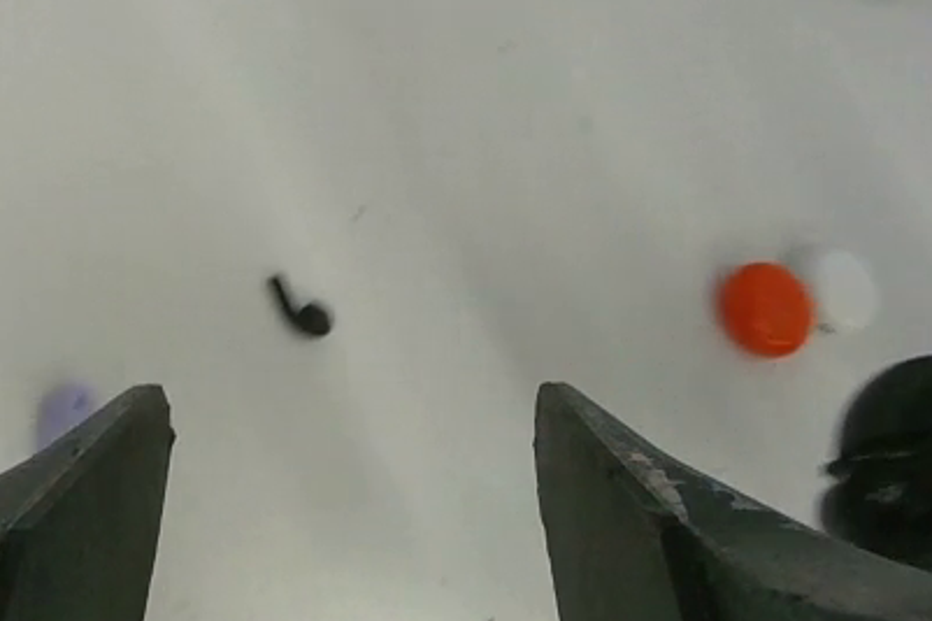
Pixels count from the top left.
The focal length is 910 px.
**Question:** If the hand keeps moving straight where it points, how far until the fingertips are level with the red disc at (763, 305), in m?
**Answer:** 0.193

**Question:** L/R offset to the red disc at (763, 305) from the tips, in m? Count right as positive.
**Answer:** 0.200

